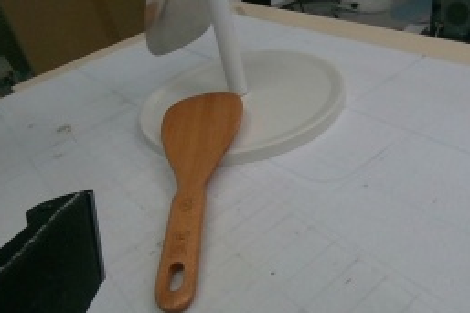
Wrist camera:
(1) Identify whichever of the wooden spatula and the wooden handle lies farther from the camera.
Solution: The wooden spatula
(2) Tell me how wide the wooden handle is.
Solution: 2.3 cm
